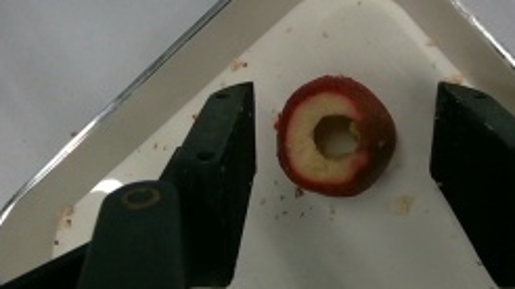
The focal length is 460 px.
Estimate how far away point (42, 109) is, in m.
0.146
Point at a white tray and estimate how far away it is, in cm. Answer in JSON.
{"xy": [359, 267], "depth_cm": 12.0}
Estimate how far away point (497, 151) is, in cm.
7.2
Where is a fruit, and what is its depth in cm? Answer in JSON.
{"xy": [333, 122], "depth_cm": 10.7}
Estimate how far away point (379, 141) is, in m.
0.105
